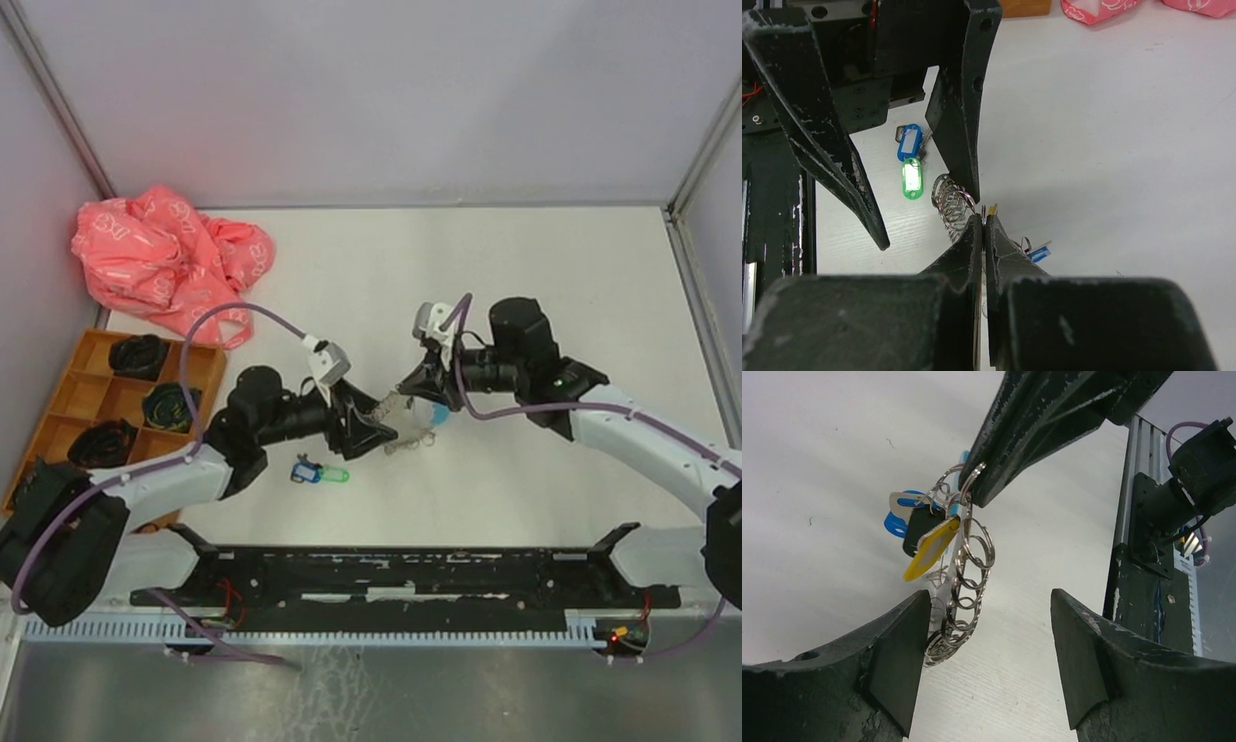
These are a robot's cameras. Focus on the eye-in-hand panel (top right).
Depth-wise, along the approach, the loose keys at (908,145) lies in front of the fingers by 17.7 centimetres.
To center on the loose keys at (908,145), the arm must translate left.
